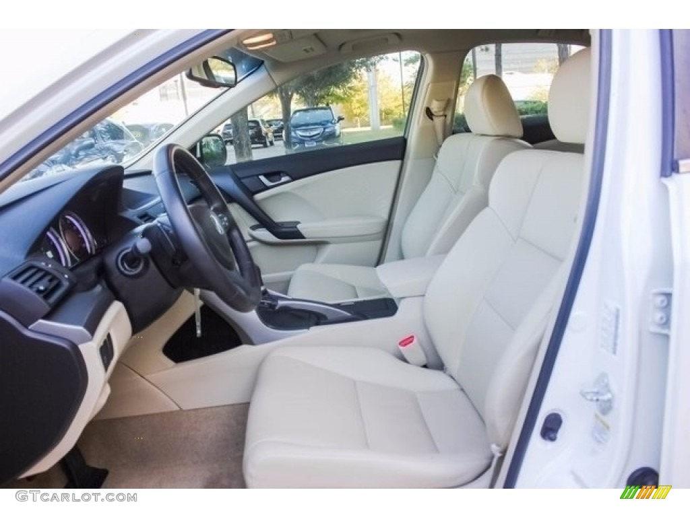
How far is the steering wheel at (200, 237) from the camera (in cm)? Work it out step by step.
Opposite edges: (161, 146), (241, 312)
True size ≈ 43.8 cm
Apparent size = √((241 − 161)² + (312 − 146)²) = 184 px
Focal length ≈ 560 px
Distance from the camera = focal length × true size ÷ apparent size = 560 × 43.8 ÷ 184 = 133.3 cm
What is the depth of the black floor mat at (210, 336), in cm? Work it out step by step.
Opposite edges: (221, 315), (173, 362)
True size ≈ 20.8 cm
Apparent size = √((221 − 173)² + (362 − 315)²) = 67 px
Distance from the camera = focal length × true size ÷ apparent size = 560 × 20.8 ÷ 67 = 173.9 cm
